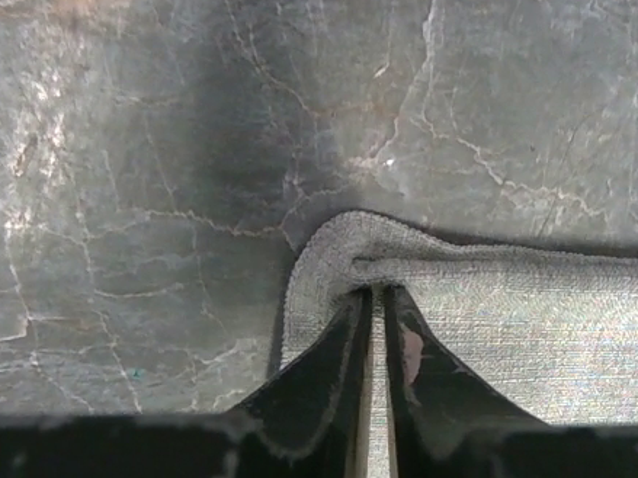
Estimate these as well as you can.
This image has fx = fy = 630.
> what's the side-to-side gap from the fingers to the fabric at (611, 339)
66 mm right
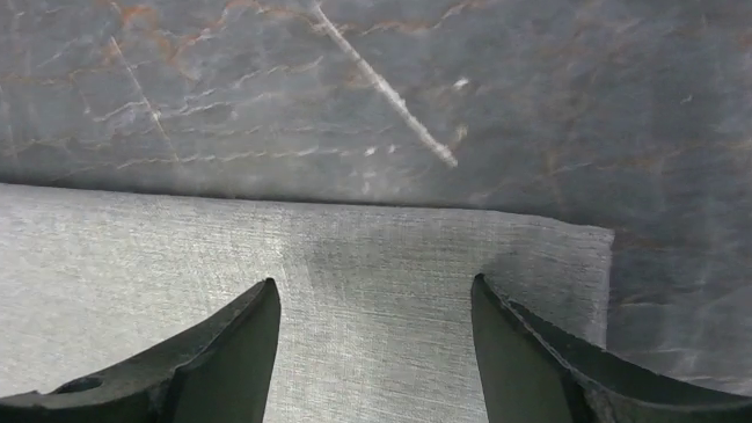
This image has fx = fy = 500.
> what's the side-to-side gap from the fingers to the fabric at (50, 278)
145 mm left
